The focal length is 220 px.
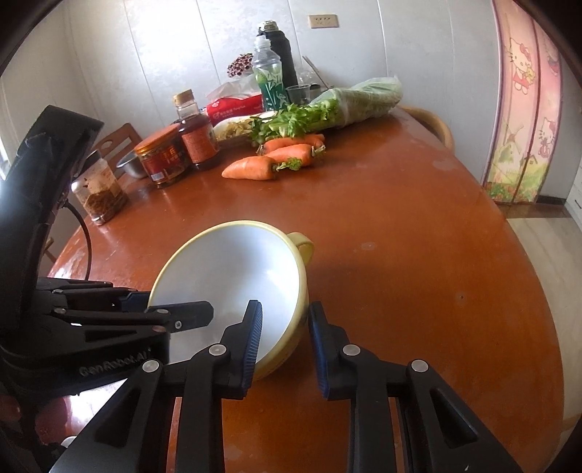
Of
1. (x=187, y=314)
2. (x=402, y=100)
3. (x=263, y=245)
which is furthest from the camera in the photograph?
(x=402, y=100)

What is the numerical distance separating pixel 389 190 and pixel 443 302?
148 mm

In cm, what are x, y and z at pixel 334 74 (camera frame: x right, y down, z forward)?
(21.8, -79.3, 77.9)

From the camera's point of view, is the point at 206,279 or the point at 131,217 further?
the point at 131,217

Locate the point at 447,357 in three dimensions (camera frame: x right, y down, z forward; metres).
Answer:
(0.111, 0.075, 0.113)

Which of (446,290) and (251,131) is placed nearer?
(446,290)

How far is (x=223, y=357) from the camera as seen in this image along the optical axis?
74 millimetres

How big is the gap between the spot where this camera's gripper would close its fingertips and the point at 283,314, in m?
0.017

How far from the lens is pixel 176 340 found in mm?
134

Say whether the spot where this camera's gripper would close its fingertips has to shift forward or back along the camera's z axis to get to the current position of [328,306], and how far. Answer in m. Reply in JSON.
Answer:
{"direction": "forward", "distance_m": 0.033}

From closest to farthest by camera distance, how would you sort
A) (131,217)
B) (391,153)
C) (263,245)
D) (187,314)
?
(187,314)
(263,245)
(391,153)
(131,217)

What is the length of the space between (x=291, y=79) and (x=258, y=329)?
648 mm

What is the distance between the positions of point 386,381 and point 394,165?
29.3 cm

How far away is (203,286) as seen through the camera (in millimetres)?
164

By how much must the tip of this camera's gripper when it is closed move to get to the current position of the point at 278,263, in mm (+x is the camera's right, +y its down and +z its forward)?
(-7, -27, 24)

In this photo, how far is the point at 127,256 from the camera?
0.836ft

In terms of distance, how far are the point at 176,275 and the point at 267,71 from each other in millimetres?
491

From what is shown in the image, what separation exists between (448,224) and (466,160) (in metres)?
1.344

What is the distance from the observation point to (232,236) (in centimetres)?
16.3

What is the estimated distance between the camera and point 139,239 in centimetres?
27.5

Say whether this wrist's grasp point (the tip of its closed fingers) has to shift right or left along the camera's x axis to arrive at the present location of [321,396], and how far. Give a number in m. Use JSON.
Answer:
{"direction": "right", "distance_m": 0.021}

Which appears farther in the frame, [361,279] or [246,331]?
[361,279]

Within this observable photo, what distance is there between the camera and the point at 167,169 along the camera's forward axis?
349mm

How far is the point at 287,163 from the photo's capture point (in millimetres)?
271

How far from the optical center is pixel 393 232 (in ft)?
0.645

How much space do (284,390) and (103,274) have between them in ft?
0.967

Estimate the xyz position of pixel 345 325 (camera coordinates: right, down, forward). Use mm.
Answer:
(41, 54, 149)
